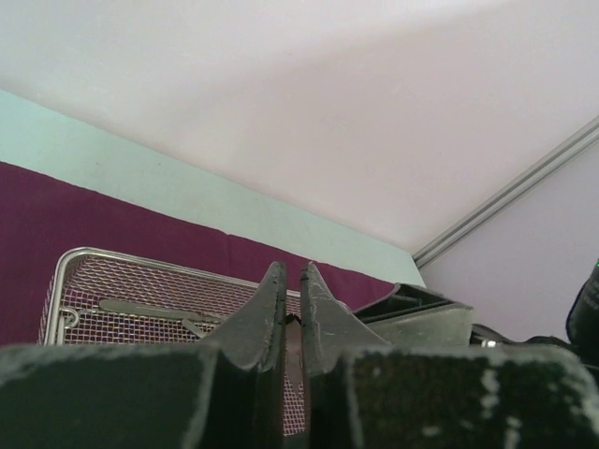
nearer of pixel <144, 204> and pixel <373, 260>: Pixel <144, 204>
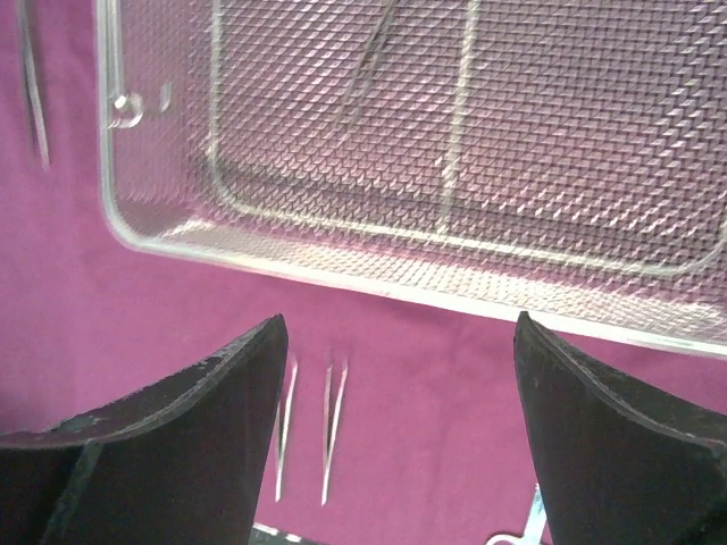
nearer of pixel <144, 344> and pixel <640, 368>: Pixel <640, 368>
